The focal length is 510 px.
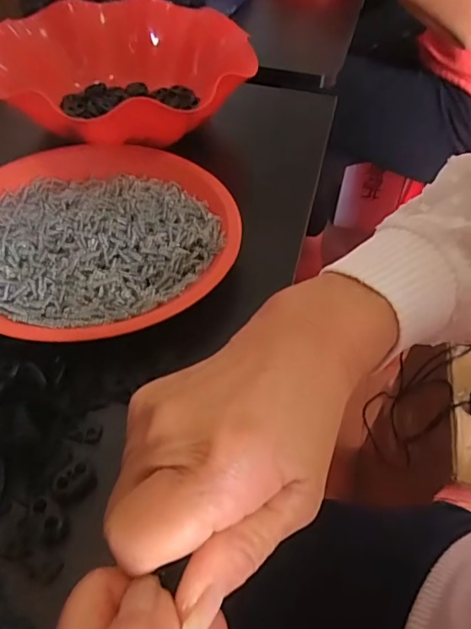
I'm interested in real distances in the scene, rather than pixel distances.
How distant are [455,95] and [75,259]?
73.2 cm

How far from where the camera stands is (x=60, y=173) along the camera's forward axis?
39.7 centimetres

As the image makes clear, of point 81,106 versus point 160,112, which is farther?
point 81,106

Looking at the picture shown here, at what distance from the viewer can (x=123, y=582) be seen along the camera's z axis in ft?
0.533

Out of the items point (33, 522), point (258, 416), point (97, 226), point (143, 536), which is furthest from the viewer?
point (97, 226)

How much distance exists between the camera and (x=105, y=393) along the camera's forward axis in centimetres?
28.1

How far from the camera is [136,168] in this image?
1.310 feet

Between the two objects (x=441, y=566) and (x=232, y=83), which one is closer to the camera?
(x=441, y=566)

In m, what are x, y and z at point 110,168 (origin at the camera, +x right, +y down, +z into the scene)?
(-0.098, -0.114, 0.402)

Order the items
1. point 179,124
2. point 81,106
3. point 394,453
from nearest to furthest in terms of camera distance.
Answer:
point 179,124
point 81,106
point 394,453

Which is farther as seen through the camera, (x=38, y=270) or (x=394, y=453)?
(x=394, y=453)

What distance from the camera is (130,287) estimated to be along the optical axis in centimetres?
31.9

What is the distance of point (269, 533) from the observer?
17.2 centimetres

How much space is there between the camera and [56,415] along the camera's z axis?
0.877 ft

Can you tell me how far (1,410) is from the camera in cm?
26.3

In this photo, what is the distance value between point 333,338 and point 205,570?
101 mm

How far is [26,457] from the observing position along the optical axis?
0.253 m

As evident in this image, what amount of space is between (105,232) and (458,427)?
44.7 cm

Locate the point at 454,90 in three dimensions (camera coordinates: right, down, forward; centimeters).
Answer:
(35.5, -36.3, 83.4)

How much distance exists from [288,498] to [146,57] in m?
0.539

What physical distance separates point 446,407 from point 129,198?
0.431 meters

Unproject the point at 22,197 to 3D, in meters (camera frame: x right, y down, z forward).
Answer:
(-0.156, -0.086, 0.375)

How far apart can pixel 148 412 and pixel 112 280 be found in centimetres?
15.1
